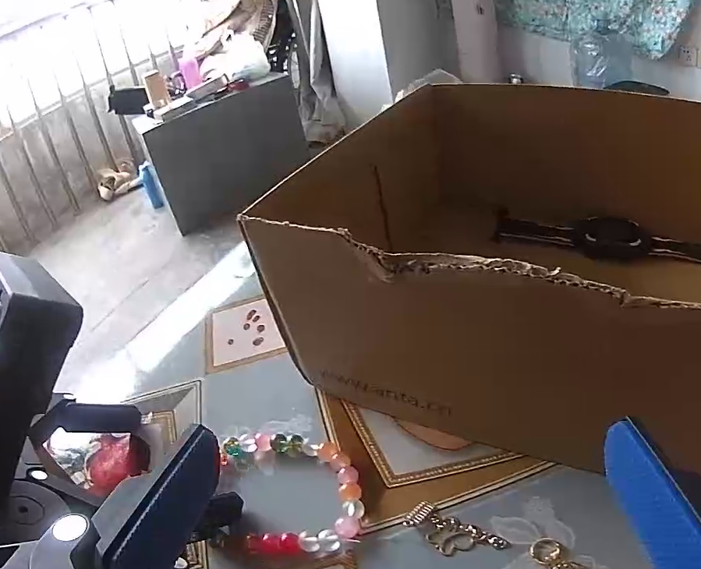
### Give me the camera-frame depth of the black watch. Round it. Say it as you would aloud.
Thirty centimetres.

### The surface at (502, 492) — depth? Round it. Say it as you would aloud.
Twenty centimetres.

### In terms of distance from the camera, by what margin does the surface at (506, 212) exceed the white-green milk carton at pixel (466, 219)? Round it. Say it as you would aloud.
Can't see any white-green milk carton.

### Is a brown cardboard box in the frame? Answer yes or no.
Yes.

